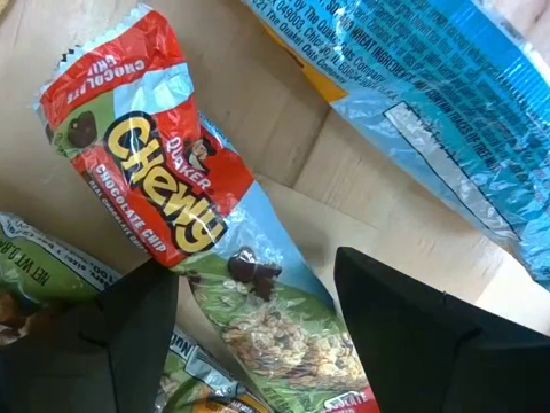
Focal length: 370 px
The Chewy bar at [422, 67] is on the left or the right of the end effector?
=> right
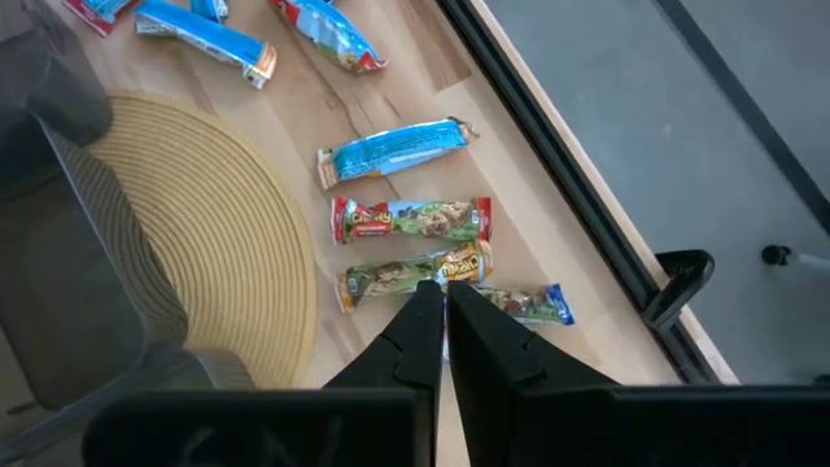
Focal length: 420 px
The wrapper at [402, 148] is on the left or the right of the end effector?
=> left
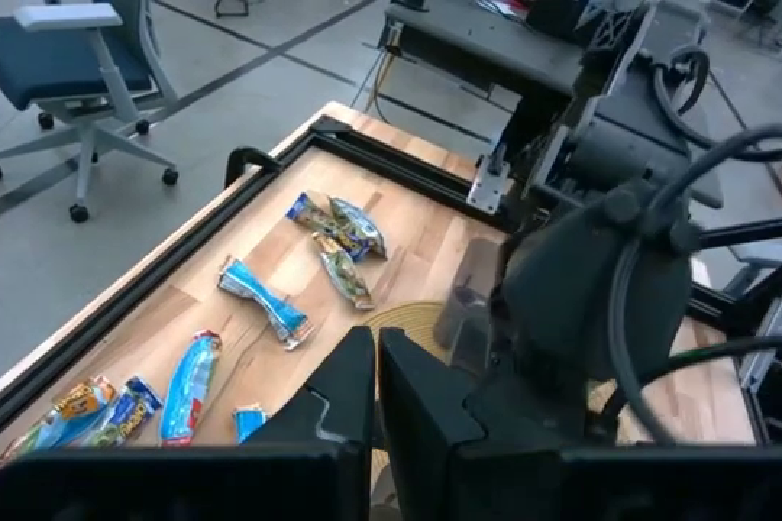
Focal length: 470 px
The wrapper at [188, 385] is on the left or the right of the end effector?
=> left
